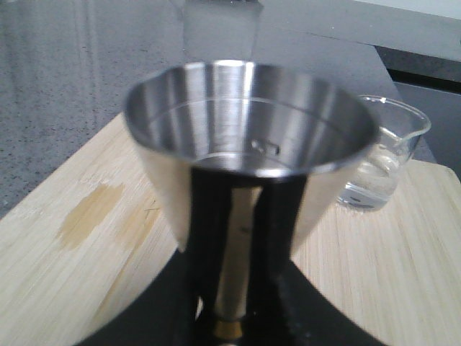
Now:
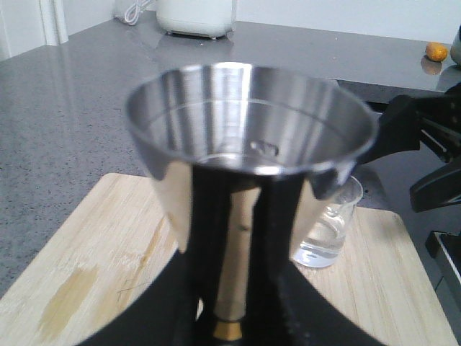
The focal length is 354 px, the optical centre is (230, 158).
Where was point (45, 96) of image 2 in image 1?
[69, 32]
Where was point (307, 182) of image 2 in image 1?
moved
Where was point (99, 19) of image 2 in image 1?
out of view
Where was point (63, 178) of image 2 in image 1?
[86, 106]
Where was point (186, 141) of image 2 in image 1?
moved
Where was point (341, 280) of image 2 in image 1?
[392, 224]
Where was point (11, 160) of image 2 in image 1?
[33, 85]
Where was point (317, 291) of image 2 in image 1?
on the gripper
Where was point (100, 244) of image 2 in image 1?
[126, 164]
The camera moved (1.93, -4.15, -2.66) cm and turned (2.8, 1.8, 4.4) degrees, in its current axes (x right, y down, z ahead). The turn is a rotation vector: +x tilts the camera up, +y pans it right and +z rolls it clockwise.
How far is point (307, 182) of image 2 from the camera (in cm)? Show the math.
Match in image 1: it moved, so can't triangulate
Depth by eye ~ 6.2 cm
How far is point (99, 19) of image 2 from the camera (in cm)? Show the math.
Match in image 1: out of view, so can't triangulate
Depth by eye ~ 100.1 cm
